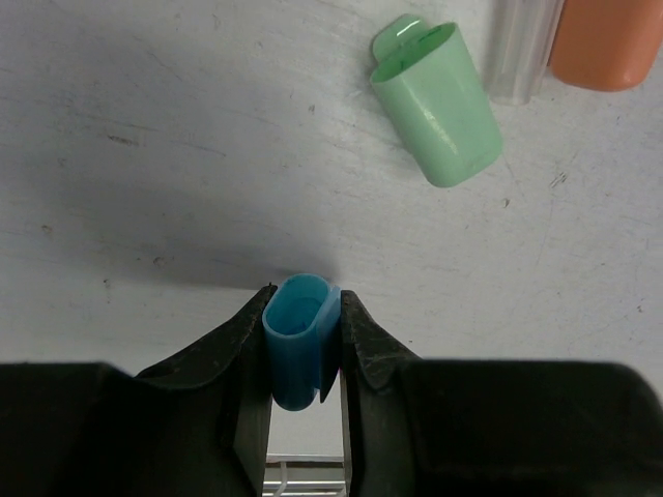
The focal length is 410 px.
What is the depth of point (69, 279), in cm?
14.0
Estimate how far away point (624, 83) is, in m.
0.103
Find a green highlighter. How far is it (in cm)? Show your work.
Location: (425, 80)
Edge pixels: (389, 116), (478, 80)
Size in the image = √((478 - 389)² + (116 - 80)²) = 96 px
Actual size ≈ 2.4 cm
Depth = focal length · actual size / size in the image = 410 · 2.4 / 96 = 10.2 cm
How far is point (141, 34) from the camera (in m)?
0.098
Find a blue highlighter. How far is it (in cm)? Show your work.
Location: (303, 313)
Edge pixels: (301, 274), (301, 409)
Size in the image = 409 - 274 = 135 px
Actual size ≈ 4.2 cm
Depth = focal length · actual size / size in the image = 410 · 4.2 / 135 = 12.8 cm
